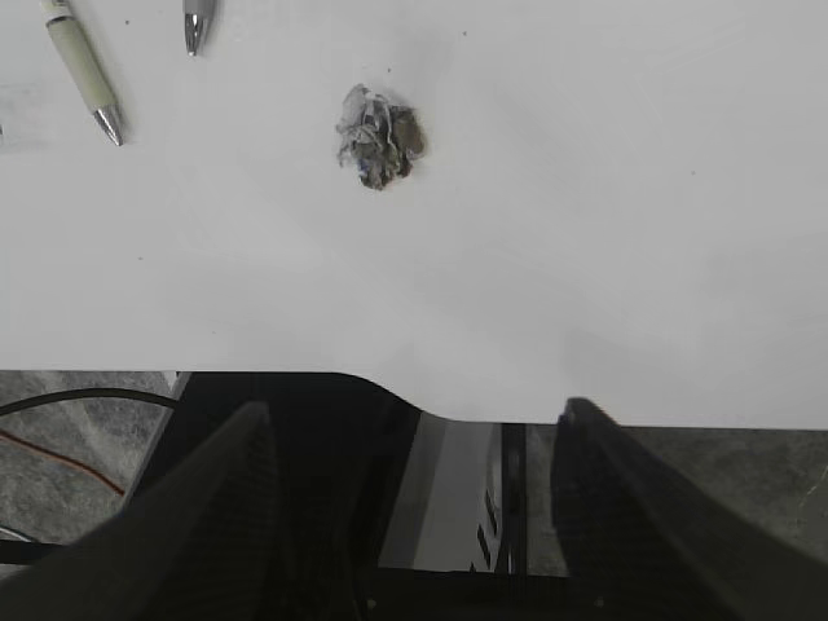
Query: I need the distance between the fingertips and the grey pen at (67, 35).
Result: 0.25 m
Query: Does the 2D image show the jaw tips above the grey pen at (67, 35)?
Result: no
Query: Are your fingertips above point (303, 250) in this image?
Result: no
